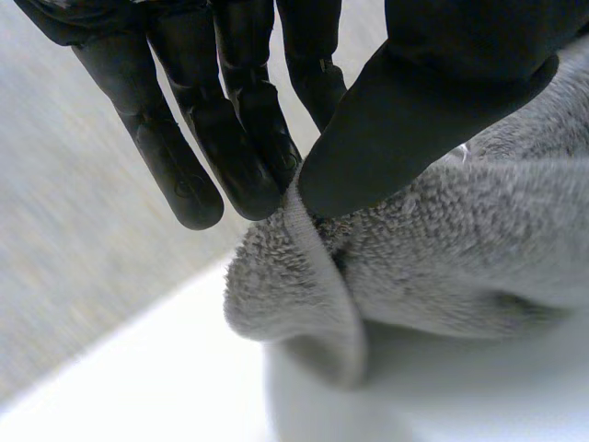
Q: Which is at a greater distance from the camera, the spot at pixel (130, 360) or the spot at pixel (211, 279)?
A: The spot at pixel (211, 279)
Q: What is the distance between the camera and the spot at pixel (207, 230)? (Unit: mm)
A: Approximately 641 millimetres
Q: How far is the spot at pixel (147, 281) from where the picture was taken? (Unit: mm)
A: Approximately 602 millimetres
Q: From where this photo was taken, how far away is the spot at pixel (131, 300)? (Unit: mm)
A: Approximately 593 millimetres
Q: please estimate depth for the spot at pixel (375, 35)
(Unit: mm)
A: Approximately 777 millimetres
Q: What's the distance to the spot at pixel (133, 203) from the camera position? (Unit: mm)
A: Approximately 590 millimetres
